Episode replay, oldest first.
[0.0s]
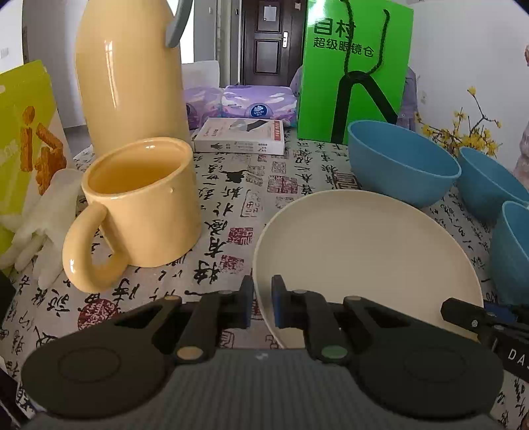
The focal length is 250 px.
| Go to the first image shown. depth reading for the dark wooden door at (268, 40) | 3.58 metres |
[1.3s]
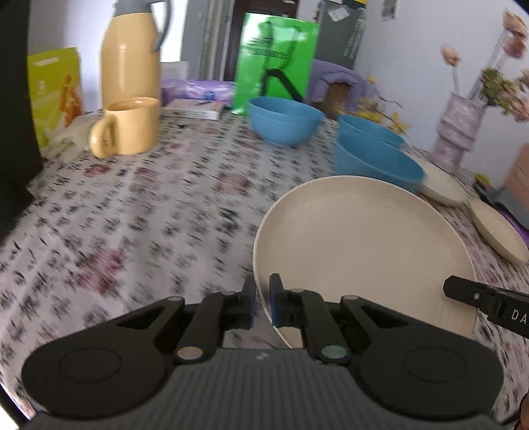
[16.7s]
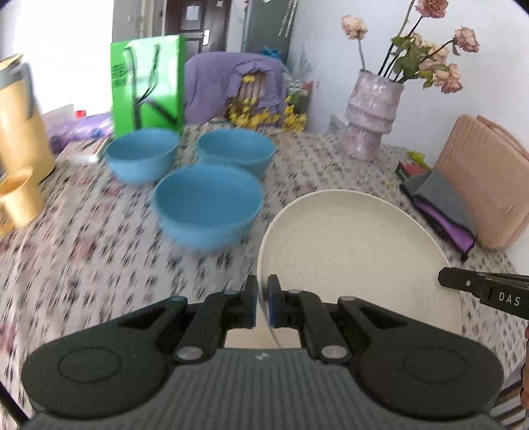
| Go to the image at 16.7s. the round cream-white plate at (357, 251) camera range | 0.22 metres |
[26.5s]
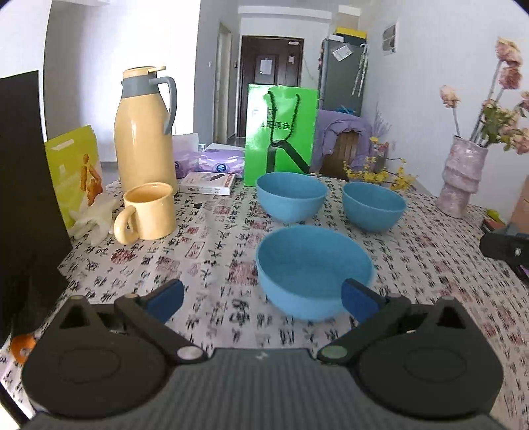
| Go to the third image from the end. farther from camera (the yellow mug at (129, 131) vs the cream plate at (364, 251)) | the yellow mug |
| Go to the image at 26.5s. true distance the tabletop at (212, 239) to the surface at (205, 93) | 3.02 metres |
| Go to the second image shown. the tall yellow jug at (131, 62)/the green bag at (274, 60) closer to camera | the tall yellow jug |
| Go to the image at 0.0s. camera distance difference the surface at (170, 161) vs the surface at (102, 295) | 0.05 metres |
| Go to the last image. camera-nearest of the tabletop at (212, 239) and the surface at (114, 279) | the surface at (114, 279) |
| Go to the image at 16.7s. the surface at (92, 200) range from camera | 0.38 metres |
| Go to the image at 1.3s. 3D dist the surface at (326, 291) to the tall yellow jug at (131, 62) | 0.51 metres |
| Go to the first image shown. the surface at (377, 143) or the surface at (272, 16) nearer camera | the surface at (377, 143) |
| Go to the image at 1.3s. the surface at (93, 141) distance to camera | 0.28 metres |
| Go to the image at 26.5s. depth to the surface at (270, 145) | 0.61 metres |
